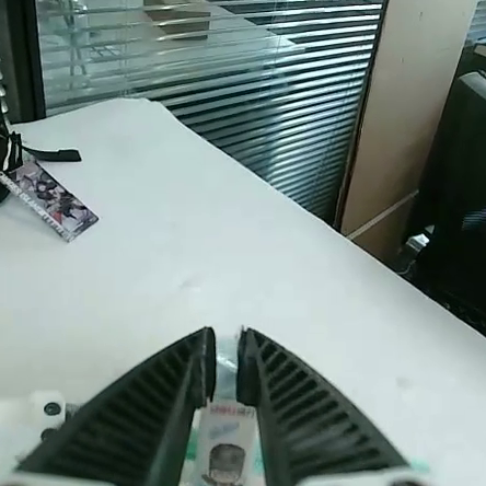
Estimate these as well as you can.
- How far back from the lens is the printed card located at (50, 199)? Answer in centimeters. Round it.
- 51 cm
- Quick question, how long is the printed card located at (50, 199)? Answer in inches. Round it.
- 4 in
